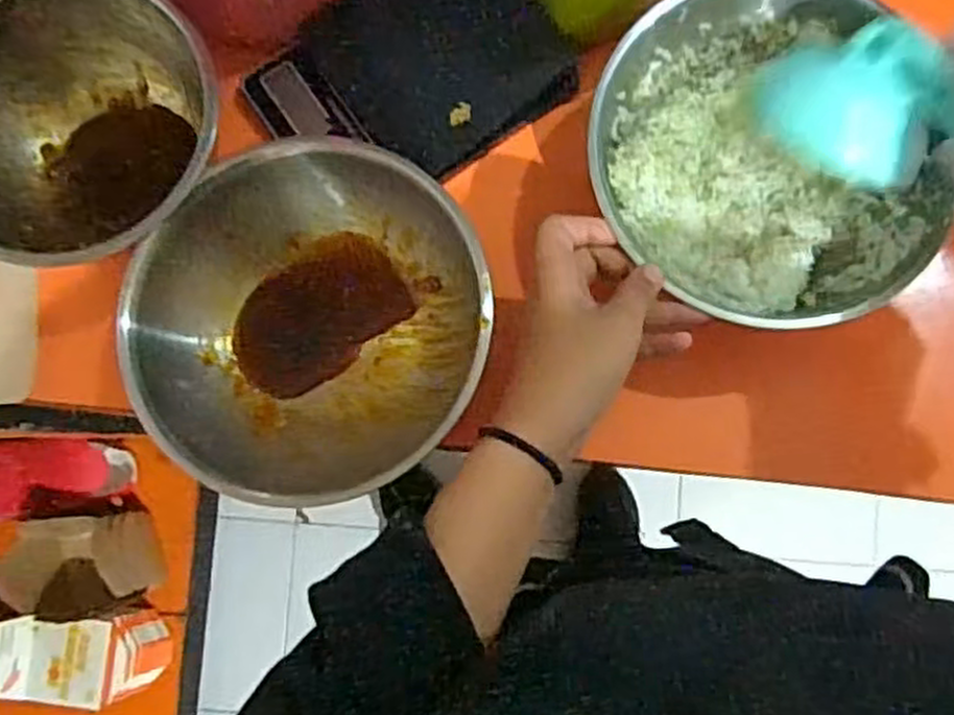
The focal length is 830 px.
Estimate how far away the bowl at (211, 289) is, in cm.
47.6
